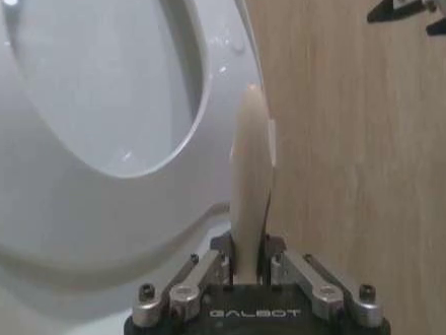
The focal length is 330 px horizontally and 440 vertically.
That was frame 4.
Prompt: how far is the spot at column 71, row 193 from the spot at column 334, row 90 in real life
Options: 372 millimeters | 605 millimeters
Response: 605 millimeters

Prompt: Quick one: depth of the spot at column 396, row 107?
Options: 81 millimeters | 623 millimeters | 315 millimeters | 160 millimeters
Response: 623 millimeters

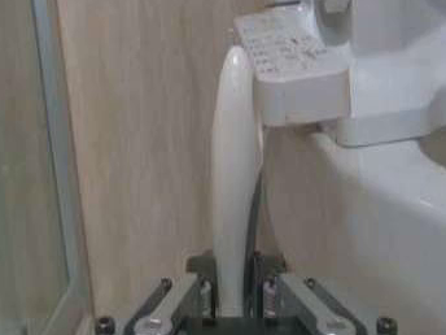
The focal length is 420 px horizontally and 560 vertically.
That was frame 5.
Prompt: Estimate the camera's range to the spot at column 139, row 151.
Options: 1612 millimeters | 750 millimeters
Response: 750 millimeters

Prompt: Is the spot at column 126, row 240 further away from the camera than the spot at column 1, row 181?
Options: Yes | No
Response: Yes

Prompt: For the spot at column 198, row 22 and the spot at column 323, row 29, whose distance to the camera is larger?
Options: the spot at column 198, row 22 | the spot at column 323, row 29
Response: the spot at column 198, row 22

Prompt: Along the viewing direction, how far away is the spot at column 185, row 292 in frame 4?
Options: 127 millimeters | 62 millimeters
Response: 127 millimeters

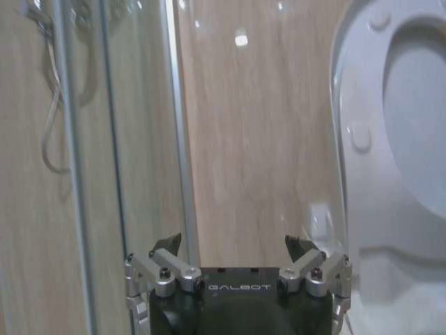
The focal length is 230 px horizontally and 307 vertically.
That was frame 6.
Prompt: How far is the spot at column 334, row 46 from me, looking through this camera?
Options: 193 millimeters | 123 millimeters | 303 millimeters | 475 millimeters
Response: 475 millimeters

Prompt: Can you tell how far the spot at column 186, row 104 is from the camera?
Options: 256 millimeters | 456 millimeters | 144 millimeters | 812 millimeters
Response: 812 millimeters

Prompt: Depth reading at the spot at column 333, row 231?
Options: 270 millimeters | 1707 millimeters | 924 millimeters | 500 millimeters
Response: 500 millimeters

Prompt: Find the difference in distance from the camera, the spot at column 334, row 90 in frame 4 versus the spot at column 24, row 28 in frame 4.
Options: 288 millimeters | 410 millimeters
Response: 410 millimeters

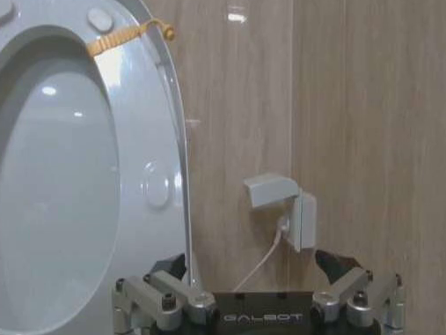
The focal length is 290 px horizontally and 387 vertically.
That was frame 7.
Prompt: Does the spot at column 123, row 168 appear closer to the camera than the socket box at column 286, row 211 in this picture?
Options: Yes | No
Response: Yes

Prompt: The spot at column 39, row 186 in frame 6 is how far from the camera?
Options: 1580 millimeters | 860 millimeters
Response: 860 millimeters

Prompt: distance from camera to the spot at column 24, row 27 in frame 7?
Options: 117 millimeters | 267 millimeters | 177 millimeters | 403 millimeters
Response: 403 millimeters

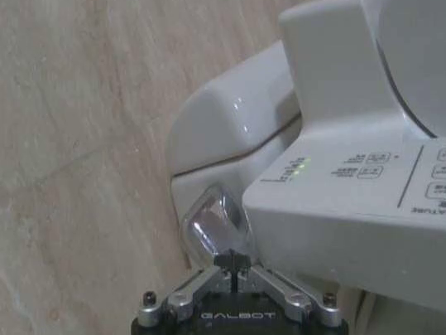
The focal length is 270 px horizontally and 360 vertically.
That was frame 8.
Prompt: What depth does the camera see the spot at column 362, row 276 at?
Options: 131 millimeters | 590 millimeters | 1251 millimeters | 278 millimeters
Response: 131 millimeters

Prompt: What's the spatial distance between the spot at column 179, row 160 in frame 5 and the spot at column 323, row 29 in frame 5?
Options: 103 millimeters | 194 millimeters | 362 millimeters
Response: 362 millimeters

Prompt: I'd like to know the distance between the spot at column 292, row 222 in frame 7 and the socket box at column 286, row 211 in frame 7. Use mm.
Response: 32 millimeters

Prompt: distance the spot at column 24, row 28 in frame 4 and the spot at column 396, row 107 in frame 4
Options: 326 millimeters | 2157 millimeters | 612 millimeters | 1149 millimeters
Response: 612 millimeters

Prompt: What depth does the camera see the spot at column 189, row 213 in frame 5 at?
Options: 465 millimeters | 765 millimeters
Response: 765 millimeters

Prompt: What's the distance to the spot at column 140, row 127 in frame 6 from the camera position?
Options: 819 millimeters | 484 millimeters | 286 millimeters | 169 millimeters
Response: 819 millimeters

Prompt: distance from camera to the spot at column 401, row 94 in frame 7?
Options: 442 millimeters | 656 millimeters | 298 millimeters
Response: 442 millimeters

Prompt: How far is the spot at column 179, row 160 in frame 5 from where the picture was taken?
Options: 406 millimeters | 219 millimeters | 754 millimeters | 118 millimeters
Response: 754 millimeters

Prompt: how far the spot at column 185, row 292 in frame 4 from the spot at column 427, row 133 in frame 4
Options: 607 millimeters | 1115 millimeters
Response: 607 millimeters

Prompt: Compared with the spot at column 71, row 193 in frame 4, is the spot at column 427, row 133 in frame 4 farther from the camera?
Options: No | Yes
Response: Yes

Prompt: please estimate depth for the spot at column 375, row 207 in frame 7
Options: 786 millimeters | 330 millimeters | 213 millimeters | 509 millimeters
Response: 509 millimeters

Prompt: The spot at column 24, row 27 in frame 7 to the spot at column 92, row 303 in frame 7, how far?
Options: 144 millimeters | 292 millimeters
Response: 292 millimeters

